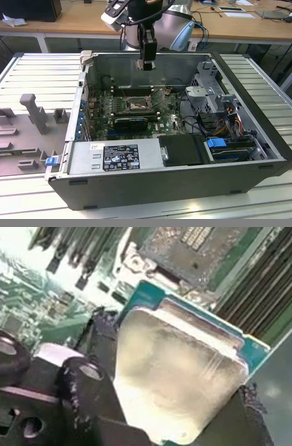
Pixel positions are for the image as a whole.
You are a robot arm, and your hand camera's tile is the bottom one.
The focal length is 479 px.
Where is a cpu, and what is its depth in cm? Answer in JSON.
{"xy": [176, 390], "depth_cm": 14.9}
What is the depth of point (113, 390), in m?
0.109
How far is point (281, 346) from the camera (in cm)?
33.2
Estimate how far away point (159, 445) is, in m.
0.164
